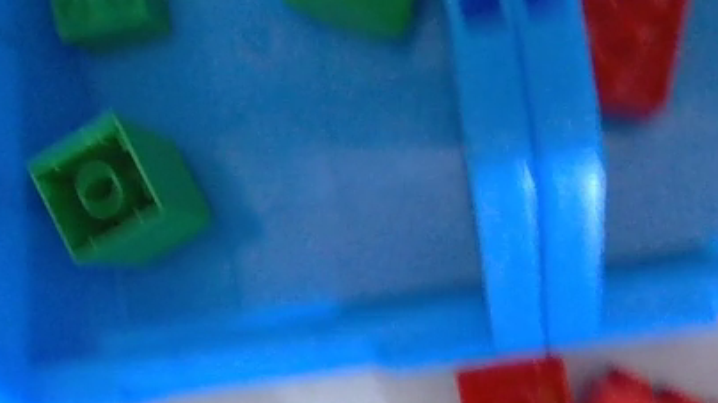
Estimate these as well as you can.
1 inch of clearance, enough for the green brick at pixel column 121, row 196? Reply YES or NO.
NO
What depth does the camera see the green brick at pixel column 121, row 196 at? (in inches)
8.0
